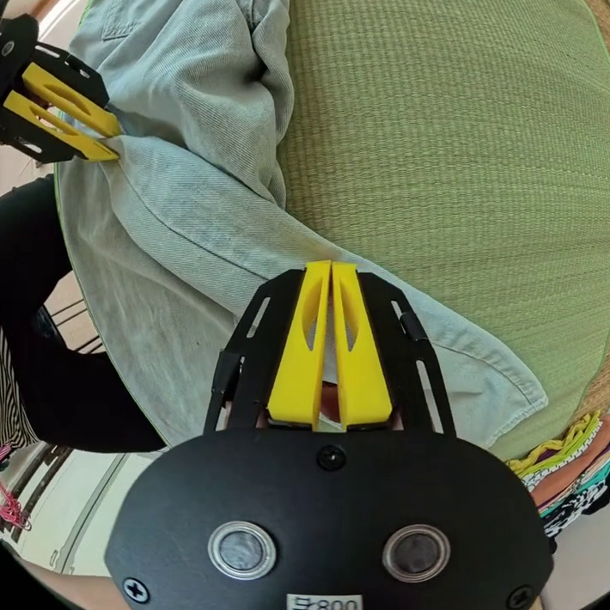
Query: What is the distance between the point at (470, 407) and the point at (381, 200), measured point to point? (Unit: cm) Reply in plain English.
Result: The Euclidean distance from the point at (470, 407) to the point at (381, 200) measures 27.1 centimetres.
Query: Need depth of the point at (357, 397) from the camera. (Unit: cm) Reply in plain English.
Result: Looking through the camera, the point at (357, 397) is about 6.6 centimetres away.
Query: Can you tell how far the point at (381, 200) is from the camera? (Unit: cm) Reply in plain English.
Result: The point at (381, 200) is at a depth of 17.0 centimetres.
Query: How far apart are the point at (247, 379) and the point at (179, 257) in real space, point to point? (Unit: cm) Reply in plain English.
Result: The actual distance between the point at (247, 379) and the point at (179, 257) is close to 14.1 centimetres.
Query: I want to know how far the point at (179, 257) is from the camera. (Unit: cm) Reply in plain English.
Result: From the viewpoint of this photo, the point at (179, 257) is 17.2 centimetres away.
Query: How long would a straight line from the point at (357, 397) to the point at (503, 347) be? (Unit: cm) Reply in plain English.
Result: The direct distance between the point at (357, 397) and the point at (503, 347) works out to 23.9 centimetres.
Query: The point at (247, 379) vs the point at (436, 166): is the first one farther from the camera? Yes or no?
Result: No.
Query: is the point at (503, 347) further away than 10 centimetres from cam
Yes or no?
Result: Yes.
